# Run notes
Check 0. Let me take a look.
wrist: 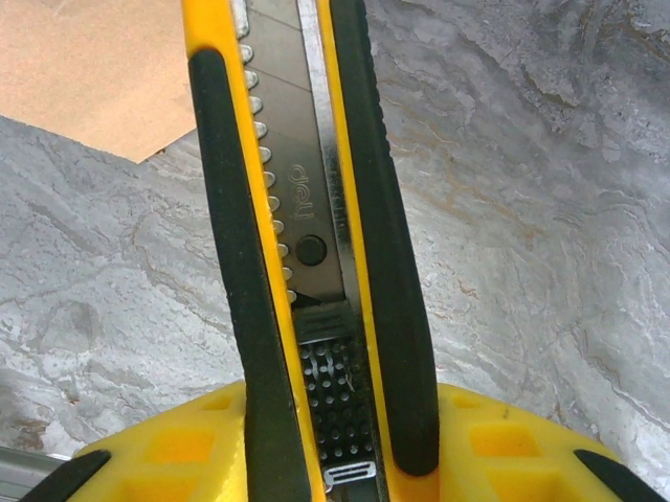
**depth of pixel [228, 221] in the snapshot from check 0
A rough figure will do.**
The picture puts pixel [228, 221] in the snapshot from check 0 at a depth of 7 cm.

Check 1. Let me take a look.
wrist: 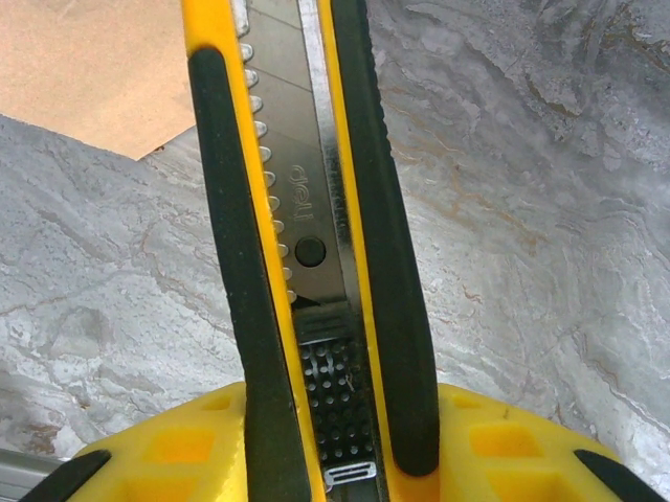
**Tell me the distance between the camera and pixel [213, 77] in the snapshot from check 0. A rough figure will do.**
The camera is separated from pixel [213, 77] in the snapshot from check 0 by 7 cm.

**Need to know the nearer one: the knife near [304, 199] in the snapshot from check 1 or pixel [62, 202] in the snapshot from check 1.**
Looking at the knife near [304, 199] in the snapshot from check 1 and pixel [62, 202] in the snapshot from check 1, the camera sits closer to the knife near [304, 199] in the snapshot from check 1.

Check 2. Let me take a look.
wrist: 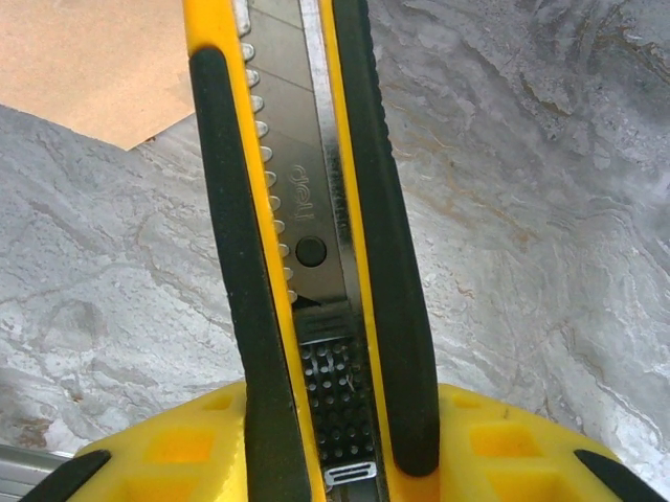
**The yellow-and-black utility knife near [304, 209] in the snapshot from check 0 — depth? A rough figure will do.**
The distance between the lens and the yellow-and-black utility knife near [304, 209] in the snapshot from check 0 is 8 cm.

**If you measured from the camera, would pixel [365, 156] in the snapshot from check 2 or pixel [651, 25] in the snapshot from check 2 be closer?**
The nearer to the camera, of pixel [365, 156] in the snapshot from check 2 and pixel [651, 25] in the snapshot from check 2, is pixel [365, 156] in the snapshot from check 2.

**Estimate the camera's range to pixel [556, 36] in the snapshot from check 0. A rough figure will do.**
The z-distance from the camera to pixel [556, 36] in the snapshot from check 0 is 24 cm.

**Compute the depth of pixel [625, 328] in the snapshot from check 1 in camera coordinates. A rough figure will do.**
The depth of pixel [625, 328] in the snapshot from check 1 is 25 cm.

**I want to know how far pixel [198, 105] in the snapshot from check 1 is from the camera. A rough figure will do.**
Along the camera's viewing axis, pixel [198, 105] in the snapshot from check 1 is 7 cm out.

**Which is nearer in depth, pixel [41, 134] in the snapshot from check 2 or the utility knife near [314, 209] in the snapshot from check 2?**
Checking pixel [41, 134] in the snapshot from check 2 against the utility knife near [314, 209] in the snapshot from check 2, the one with less depth is the utility knife near [314, 209] in the snapshot from check 2.

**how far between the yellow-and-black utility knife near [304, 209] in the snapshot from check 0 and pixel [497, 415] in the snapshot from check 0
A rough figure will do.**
The yellow-and-black utility knife near [304, 209] in the snapshot from check 0 and pixel [497, 415] in the snapshot from check 0 are 5 cm apart.

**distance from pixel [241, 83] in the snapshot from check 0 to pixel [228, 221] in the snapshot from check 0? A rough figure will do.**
Pixel [241, 83] in the snapshot from check 0 and pixel [228, 221] in the snapshot from check 0 are 2 cm apart.

